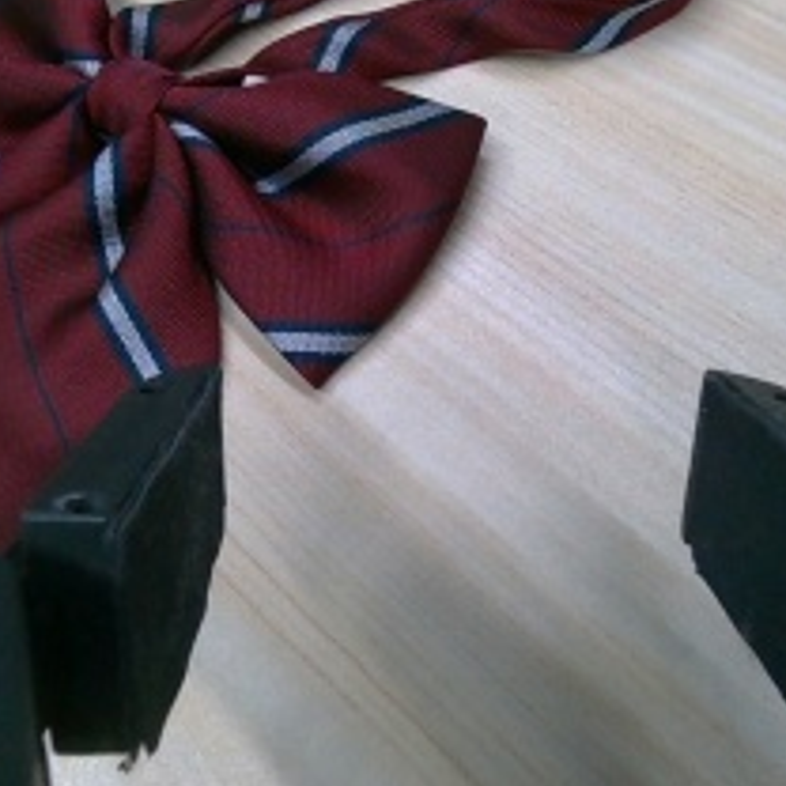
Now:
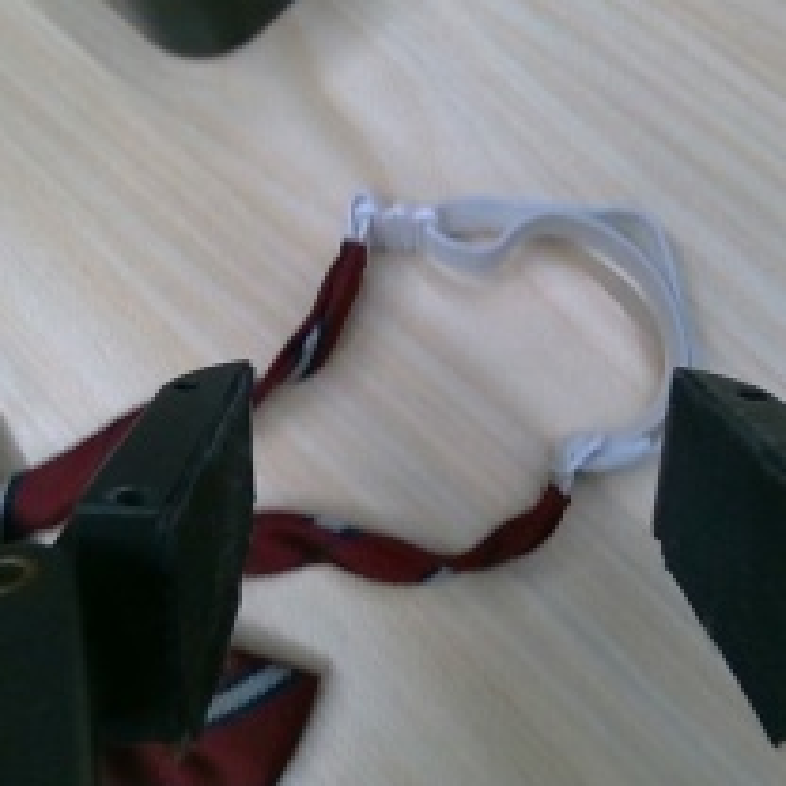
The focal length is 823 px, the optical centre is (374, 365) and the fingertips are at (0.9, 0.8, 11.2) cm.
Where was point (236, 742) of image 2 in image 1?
[401, 155]
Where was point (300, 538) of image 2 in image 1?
[448, 16]
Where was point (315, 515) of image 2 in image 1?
out of view
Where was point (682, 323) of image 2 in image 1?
out of view
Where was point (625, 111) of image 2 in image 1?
out of view
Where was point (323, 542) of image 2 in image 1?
[472, 10]
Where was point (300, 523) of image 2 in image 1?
out of view
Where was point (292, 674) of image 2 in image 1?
[458, 113]
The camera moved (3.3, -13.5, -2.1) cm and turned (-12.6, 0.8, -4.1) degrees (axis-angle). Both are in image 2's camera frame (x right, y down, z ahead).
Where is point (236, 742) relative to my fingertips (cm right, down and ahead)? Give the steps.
In image 1: (401, 155)
Lens distortion: small
Corrected for the turn = (401, 155) rotated by (12.6, -0.8, 4.1) degrees = (414, -50)
Disparity in y = -50 - 742 = -792 px
Pixels from centre = -50 - 365 = -415 px
Depth = (focal length · move down - pixels from centre · move ahead) / disparity = (823 · (-13.5) - (-415) · (-2.1)) / (-792) = (-11110.5 - 871.5) / (-792) = -11982 / (-792) = 15.1 cm
Right of the camera = (x - centre x) · depth / focal length = (236 - 374) · 15.1 / 823 = -2.5 cm
Down from the camera = (y - centre y) · depth / focal length = (742 - 365) · 15.1 / 823 = 6.9 cm
Offset = (right, down, depth) - fingertips = (-2.5, 6.9, 15.1) - (0.9, 0.8, 11.2) = (-3.4, 6.1, 3.9) cm
Between the fingers? no
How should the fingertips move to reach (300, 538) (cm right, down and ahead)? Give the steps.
In image 1: (448, 16)
Lens distortion: small
Corrected for the turn = (448, 16) rotated by (12.6, -0.8, 4.1) degrees = (480, -216)
Disparity in y = -216 - 538 = -754 px
Pixels from centre = -216 - 365 = -581 px
Depth = (focal length · move down - pixels from centre · move ahead) / disparity = (823 · (-13.5) - (-581) · (-2.1)) / (-754) = (-11110.5 - 1220.1) / (-754) = -12330.6 / (-754) = 16.4 cm
Right of the camera = (x - centre x) · depth / focal length = (300 - 374) · 16.4 / 823 = -1.5 cm
Down from the camera = (y - centre y) · depth / focal length = (538 - 365) · 16.4 / 823 = 3.4 cm
Offset = (right, down, depth) - fingertips = (-1.5, 3.4, 16.4) - (0.9, 0.8, 11.2) = (-2.4, 2.6, 5.2) cm
Between the fingers? no
